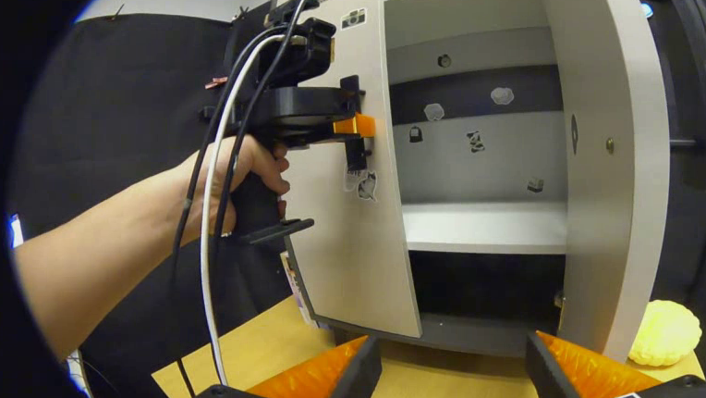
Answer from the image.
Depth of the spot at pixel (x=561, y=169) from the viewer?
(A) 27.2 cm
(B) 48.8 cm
B
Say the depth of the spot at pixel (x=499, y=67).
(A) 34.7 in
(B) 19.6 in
B
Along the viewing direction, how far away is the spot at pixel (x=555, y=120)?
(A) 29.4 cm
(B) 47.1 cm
B
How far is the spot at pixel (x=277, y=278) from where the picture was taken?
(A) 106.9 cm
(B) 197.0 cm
A
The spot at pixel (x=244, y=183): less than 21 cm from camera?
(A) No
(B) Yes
A
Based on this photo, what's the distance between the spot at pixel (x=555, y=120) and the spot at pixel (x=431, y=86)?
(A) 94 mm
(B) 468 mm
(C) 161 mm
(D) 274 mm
D
